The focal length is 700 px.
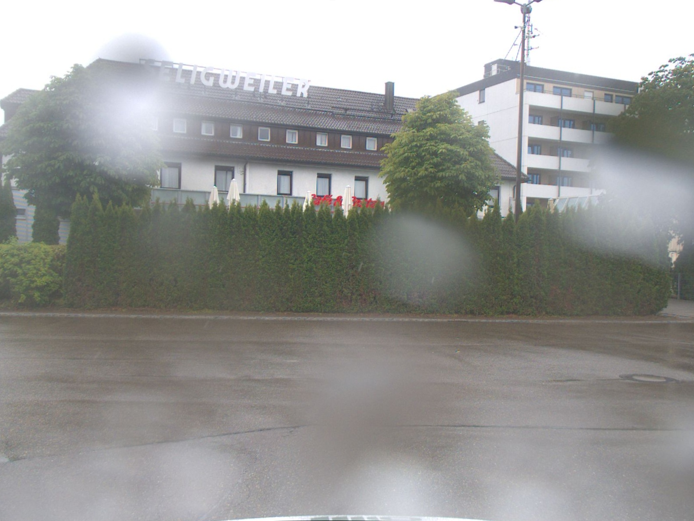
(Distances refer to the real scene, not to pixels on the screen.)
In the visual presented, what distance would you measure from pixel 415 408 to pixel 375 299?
12.3 metres

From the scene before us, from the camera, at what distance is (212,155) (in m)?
40.7

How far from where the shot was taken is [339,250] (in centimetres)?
1966

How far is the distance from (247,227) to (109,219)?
381 cm

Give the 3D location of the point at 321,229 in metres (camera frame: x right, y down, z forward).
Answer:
(-0.73, -0.85, 19.69)

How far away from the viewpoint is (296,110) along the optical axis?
46.3 m

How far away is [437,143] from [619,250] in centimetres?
627

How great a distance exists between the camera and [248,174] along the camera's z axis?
138ft

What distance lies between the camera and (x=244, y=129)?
42.4 m

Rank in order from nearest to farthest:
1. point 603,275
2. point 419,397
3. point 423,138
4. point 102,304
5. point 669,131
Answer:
point 419,397 → point 102,304 → point 603,275 → point 423,138 → point 669,131

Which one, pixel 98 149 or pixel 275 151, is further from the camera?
pixel 275 151

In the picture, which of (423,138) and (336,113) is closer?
(423,138)

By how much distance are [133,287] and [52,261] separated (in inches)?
97.1

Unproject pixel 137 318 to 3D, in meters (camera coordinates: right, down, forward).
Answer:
(-5.79, 1.52, 19.21)

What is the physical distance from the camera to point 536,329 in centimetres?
2021

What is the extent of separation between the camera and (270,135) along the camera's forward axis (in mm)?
43170

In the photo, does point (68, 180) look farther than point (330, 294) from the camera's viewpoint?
Yes

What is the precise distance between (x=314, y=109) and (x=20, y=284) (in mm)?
31141

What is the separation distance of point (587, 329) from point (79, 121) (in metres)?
16.9

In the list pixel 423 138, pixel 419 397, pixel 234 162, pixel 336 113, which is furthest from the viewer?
pixel 336 113

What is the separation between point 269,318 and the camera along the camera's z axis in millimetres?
18298

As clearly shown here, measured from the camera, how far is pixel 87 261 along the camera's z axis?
745 inches

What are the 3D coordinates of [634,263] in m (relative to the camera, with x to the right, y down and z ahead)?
(8.29, 0.08, 20.41)
